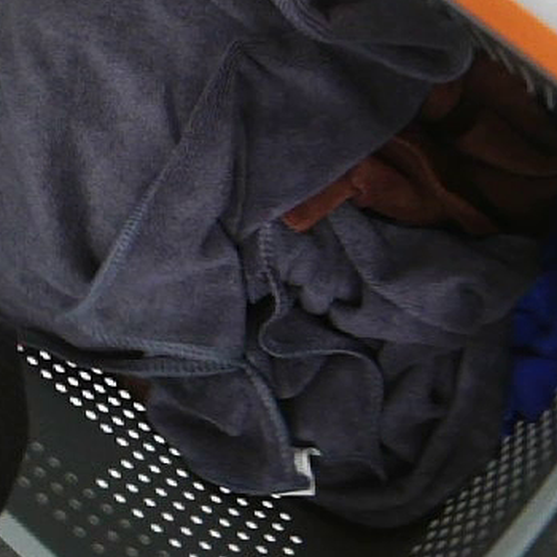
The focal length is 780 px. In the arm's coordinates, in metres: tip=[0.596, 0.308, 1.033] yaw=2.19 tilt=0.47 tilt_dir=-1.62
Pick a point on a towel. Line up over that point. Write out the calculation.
Towel: pixel (129, 129)
Going straight down, the gripper lands at: (505, 213)
Offset right in the picture ≈ -0.167 m
Offset up in the picture ≈ 0.031 m
Picture right, in the arm's axes = (cos(yaw), sin(yaw)) = (cos(2.19), sin(2.19)) = (-0.580, 0.814)
Picture up, in the arm's axes = (-sin(yaw), cos(yaw)) = (-0.814, -0.580)
Move = offset right · picture right + offset up · picture up = -0.167 · (-0.580, 0.814) + 0.031 · (-0.814, -0.580) = (0.072, -0.154) m
Goal = tip + move = (0.596, 0.308) + (0.072, -0.154) = (0.668, 0.154) m
Length of the move = √(0.072² + (-0.154)²) = 0.170 m
Lined up before moving (within 0.02 m)? 0.170 ≥ 0.02, so no
